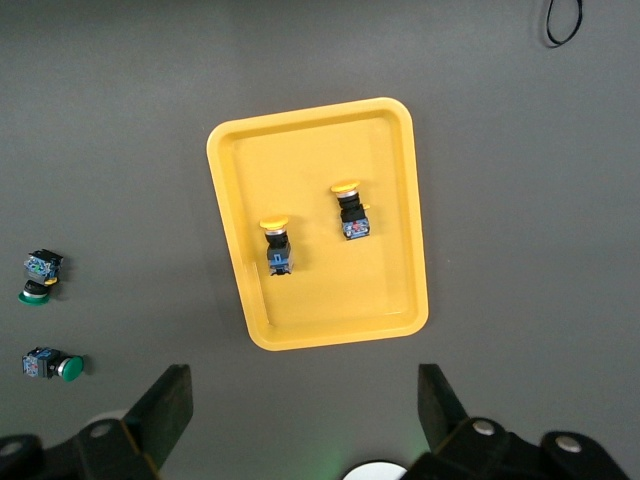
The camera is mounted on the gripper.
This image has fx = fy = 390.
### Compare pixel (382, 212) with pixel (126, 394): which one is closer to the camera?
When pixel (382, 212) and pixel (126, 394) are compared by distance to the camera, the closer is pixel (382, 212).

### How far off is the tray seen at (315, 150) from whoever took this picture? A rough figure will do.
The depth of the tray seen at (315, 150) is 52 centimetres.

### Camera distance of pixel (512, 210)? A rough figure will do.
The distance between the camera and pixel (512, 210) comes out to 54 centimetres.

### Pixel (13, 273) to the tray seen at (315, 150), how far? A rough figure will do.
Between pixel (13, 273) and the tray seen at (315, 150), the distance is 51 centimetres.

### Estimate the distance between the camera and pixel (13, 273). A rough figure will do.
Measured from the camera, pixel (13, 273) is 60 centimetres away.

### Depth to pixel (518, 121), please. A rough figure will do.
The range from the camera to pixel (518, 121) is 50 centimetres.

